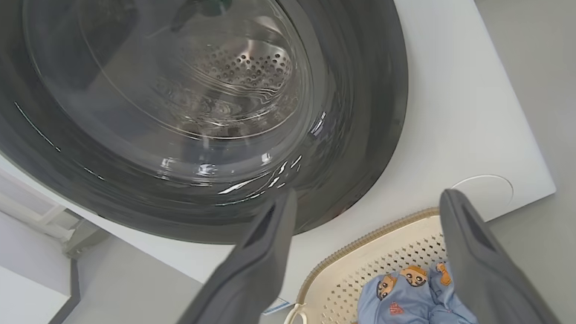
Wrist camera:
From where this photo was taken, how far away is the point at (194, 134)? Use a full sentence.
=> The distance from the camera to the point at (194, 134) is 20.6 in.
Which object has the greater depth, the point at (422, 110) or the point at (539, 8)? Use a full sentence.
=> Looking at the point at (422, 110) and the point at (539, 8), the one further back is the point at (539, 8).
Depth of the point at (105, 178) from the viewer? Use a full sentence.
=> The distance from the camera to the point at (105, 178) is 20.1 in.
Okay, the point at (310, 204) versus the point at (400, 52): which one's closer to the camera? Use a full sentence.
=> Weighing the point at (310, 204) against the point at (400, 52) for camera distance, the nearer is the point at (400, 52).
Report the depth value at the point at (84, 87). Use a full sentence.
=> Judging by eye, the point at (84, 87) is 18.4 in from the camera.
Give me the direct distance from the point at (84, 87) to the point at (194, 134). Use a full sentence.
=> As the crow flies, the point at (84, 87) to the point at (194, 134) is 5.2 in.
